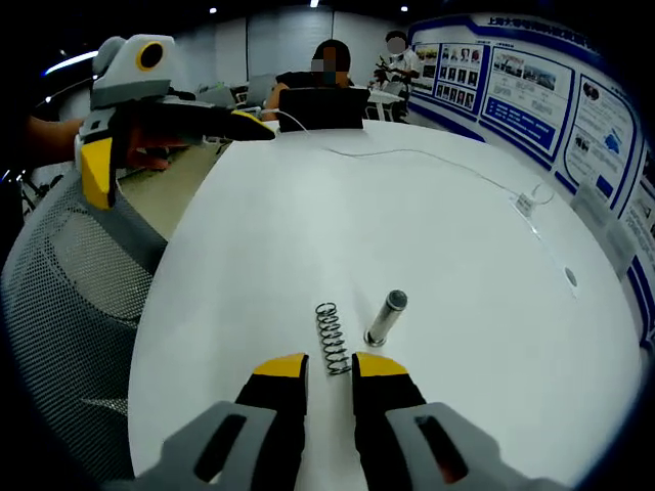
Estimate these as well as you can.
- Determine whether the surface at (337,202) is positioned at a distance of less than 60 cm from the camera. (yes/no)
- Yes.
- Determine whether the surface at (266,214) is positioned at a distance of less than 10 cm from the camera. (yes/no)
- No.
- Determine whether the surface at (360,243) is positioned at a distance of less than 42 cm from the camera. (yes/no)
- Yes.
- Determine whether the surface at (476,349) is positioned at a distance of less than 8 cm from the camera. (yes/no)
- No.
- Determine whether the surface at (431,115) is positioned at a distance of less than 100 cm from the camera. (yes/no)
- No.
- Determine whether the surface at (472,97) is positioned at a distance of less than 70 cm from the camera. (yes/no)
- No.
